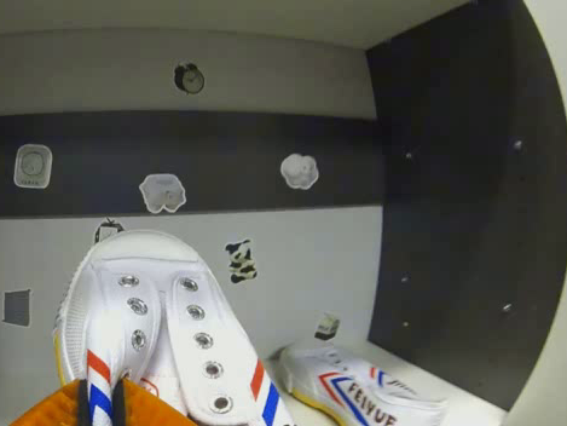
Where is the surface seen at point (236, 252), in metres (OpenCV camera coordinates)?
(-0.050, 0.047, 0.411)

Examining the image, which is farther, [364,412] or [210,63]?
[210,63]

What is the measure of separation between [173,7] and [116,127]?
0.158m

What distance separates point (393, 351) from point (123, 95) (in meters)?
0.466

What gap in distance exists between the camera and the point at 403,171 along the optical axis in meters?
0.462

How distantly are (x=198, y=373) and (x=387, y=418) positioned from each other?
19.8cm

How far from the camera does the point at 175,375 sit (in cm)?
14.2

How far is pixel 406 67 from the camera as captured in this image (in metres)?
0.429

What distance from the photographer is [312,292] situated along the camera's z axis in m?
0.457

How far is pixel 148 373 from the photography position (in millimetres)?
140

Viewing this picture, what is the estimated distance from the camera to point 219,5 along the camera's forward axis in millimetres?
345

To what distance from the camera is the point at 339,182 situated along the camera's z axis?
464mm

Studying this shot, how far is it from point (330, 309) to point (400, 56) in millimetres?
353

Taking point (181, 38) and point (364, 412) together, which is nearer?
point (364, 412)

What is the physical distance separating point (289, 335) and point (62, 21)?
0.479m

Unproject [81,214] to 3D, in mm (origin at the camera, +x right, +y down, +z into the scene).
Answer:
(-196, 2, 338)

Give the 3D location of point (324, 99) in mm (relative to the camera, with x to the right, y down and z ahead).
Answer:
(60, -150, 456)

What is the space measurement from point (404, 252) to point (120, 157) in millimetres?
351

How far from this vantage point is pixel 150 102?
0.367 metres

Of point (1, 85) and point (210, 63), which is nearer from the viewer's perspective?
point (1, 85)

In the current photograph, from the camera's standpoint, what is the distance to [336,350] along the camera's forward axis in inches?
16.13
